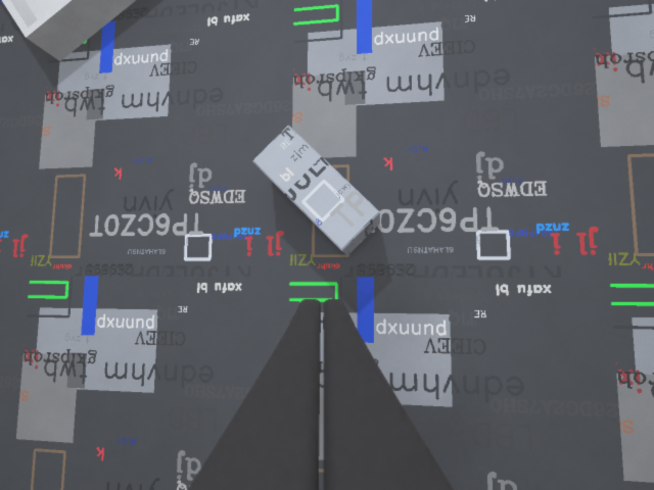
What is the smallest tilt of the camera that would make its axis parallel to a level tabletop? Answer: 80 degrees
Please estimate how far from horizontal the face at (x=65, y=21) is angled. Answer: 90 degrees
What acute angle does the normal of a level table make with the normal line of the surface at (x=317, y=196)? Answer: 0 degrees
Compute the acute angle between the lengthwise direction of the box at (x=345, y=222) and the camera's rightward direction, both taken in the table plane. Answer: 45 degrees
